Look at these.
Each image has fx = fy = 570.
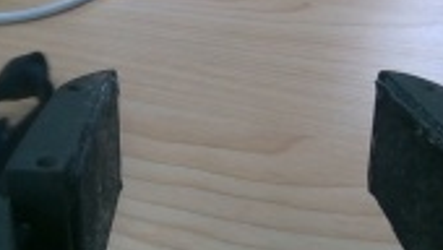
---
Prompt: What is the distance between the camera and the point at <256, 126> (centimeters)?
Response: 23.4

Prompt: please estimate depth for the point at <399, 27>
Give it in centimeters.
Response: 28.0

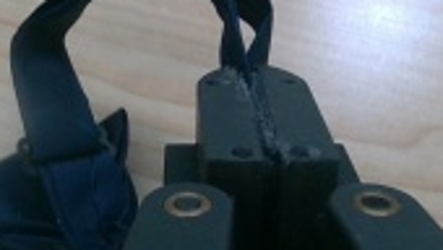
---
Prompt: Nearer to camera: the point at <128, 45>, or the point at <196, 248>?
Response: point at <196, 248>

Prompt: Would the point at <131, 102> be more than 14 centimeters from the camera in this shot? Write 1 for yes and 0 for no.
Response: 1

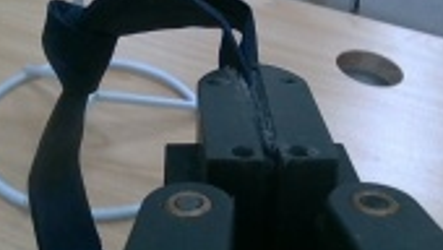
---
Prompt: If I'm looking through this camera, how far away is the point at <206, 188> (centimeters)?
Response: 7.6

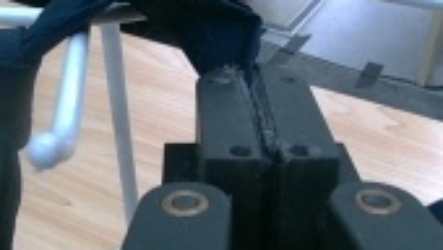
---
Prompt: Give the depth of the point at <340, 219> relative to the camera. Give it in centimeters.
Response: 7.1

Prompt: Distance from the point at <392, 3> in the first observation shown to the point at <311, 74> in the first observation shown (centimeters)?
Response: 7.4

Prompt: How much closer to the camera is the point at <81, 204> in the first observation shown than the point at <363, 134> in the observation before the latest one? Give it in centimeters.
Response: 28.0

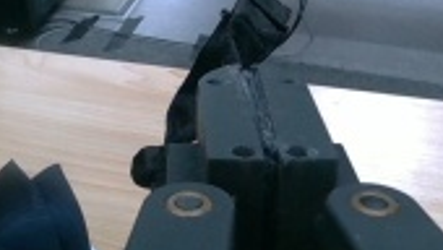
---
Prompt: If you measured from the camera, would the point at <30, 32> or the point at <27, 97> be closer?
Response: point at <27, 97>

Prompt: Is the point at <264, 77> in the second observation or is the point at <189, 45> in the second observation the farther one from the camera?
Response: point at <189, 45> in the second observation

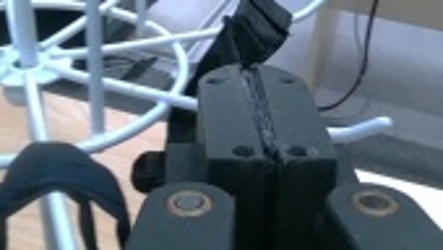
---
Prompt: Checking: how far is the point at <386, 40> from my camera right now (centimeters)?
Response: 206.7

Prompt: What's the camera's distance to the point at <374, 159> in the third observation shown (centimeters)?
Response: 33.6

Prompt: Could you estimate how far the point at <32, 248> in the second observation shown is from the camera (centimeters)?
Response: 12.6

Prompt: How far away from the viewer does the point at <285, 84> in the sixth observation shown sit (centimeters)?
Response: 11.1

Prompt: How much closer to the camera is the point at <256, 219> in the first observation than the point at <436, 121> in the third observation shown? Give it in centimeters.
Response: 17.4

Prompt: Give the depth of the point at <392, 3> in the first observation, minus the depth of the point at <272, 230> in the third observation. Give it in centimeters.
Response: 21.1

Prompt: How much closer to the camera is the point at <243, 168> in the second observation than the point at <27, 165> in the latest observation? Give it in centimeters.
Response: 3.9

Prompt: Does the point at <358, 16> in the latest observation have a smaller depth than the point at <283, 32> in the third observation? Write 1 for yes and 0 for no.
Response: 0

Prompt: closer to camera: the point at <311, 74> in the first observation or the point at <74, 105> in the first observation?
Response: point at <74, 105> in the first observation

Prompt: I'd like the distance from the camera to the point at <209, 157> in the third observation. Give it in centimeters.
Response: 8.3

